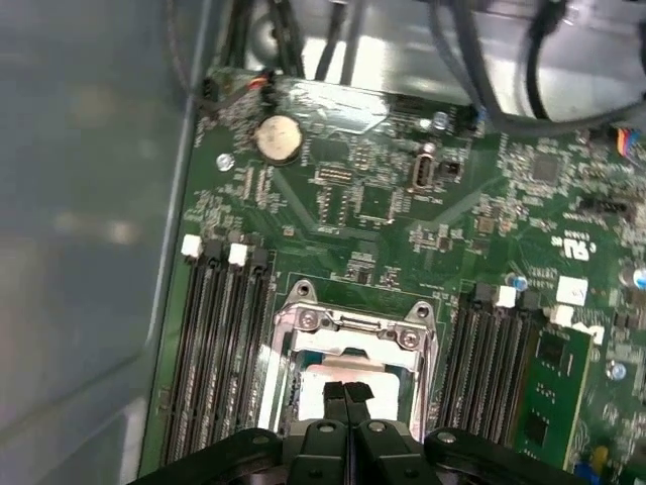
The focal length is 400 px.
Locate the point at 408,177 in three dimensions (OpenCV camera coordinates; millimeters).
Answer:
(40, -32, 184)

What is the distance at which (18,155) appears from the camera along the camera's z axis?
0.092 m

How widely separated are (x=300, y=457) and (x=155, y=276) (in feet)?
0.379

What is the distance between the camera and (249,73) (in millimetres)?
186

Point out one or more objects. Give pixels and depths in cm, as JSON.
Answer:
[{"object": "green module", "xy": [549, 388], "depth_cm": 16.3}, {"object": "cover", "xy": [352, 327], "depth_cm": 18.1}, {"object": "cpu", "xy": [337, 371], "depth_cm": 17.6}]

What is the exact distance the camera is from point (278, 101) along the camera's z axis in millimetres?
185

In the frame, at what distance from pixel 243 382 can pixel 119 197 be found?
0.327 ft

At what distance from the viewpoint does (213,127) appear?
0.186 meters

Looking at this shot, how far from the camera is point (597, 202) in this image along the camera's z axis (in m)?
0.181

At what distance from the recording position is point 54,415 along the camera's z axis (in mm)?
122

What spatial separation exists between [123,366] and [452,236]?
153mm

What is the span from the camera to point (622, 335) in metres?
0.183

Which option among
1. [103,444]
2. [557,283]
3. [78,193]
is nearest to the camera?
[78,193]

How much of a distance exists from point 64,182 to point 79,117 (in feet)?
0.061

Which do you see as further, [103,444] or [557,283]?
[557,283]

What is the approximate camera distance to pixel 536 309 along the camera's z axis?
0.576ft

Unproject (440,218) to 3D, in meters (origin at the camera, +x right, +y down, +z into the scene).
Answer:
(0.055, -0.013, 0.184)

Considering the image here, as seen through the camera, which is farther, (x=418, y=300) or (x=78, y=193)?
(x=418, y=300)
